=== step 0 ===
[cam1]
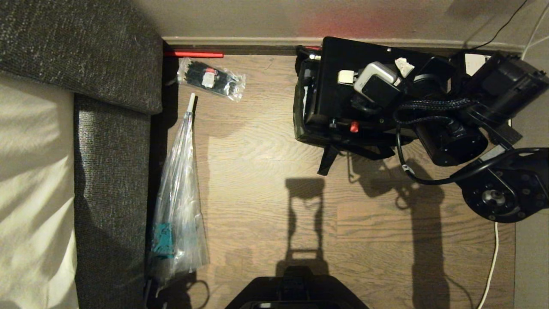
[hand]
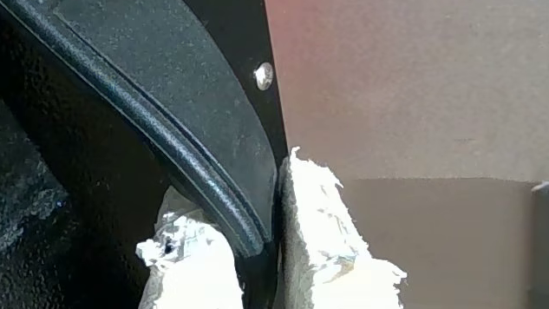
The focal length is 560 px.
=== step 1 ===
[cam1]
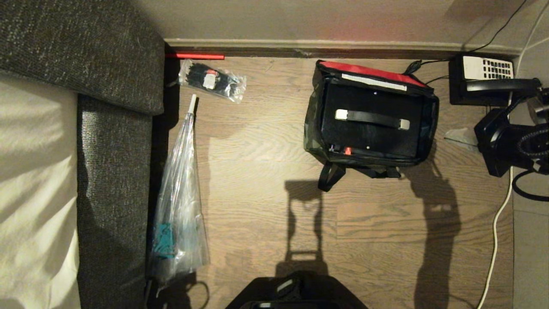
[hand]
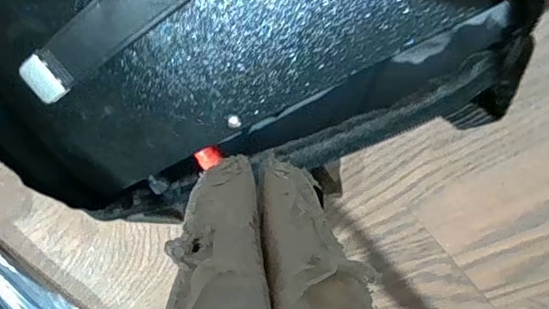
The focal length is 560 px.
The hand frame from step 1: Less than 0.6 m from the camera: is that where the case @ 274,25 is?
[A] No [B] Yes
B
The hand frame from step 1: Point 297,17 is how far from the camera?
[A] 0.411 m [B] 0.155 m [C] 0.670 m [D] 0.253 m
D
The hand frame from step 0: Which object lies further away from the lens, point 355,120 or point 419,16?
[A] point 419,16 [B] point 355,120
B
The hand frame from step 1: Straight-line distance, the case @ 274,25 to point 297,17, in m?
0.011 m
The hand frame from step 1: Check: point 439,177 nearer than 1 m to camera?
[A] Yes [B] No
A
